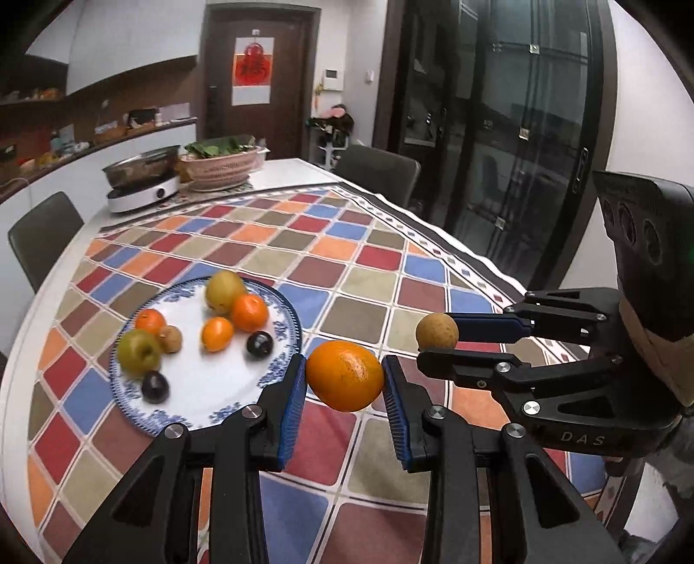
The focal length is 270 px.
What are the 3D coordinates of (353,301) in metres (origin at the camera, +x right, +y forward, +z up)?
(0.012, 0.326, -0.008)

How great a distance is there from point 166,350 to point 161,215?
0.469 m

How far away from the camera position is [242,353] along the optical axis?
24.3 cm

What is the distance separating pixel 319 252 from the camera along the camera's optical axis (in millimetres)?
414

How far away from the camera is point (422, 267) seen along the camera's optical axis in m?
0.408

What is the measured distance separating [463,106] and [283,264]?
146.3 centimetres

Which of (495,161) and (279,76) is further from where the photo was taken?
(279,76)

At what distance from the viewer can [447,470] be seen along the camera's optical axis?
0.055m

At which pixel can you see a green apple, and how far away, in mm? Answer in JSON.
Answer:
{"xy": [139, 352], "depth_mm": 184}

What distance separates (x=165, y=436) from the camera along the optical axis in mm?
61

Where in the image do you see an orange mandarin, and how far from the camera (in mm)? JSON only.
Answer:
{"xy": [345, 375], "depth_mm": 106}

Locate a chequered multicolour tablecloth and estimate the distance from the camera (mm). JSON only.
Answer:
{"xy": [347, 260], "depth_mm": 400}

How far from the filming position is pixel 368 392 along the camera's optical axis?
10.7 centimetres

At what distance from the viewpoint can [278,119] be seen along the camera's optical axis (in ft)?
6.305

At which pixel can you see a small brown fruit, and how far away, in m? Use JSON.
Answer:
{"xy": [170, 339], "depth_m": 0.220}

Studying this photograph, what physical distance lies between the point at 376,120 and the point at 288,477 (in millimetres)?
2012

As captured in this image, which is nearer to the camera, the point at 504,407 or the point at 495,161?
the point at 504,407

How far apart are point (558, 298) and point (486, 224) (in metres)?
1.339

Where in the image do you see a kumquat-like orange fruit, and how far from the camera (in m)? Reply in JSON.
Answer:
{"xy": [217, 333], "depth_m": 0.233}

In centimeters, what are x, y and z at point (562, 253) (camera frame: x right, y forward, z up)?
(91.9, 83.6, 17.5)

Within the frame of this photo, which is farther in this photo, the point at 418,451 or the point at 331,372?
the point at 331,372

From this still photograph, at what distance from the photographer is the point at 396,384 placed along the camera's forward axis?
9.9 centimetres

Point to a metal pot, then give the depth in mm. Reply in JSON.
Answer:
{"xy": [143, 178], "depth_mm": 514}
